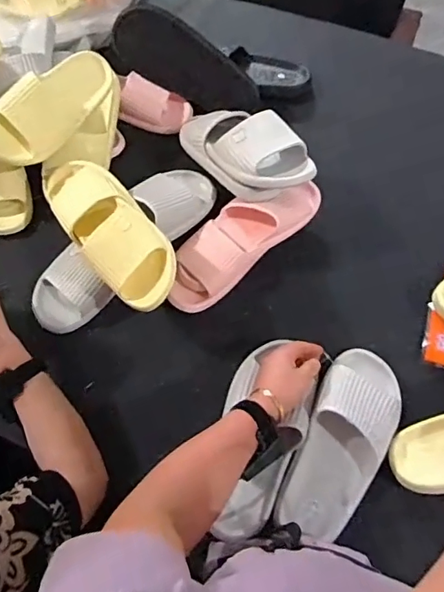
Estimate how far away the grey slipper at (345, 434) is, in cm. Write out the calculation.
Edges: (379, 357), (303, 535)
Actual span across the view ≈ 25.4 cm
Apparent span = √((379 − 303)² + (535 − 357)²) = 194 px
Focal length ≈ 490 px
Depth = focal length × actual span / apparent span = 490 × 25.4 / 194 = 64.2 cm
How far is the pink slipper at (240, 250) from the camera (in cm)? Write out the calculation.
Edges: (171, 304), (311, 181)
Actual span across the view ≈ 29.3 cm
Apparent span = √((311 − 171)² + (304 − 181)²) = 186 px
Depth = focal length × actual span / apparent span = 490 × 29.3 / 186 = 77.2 cm
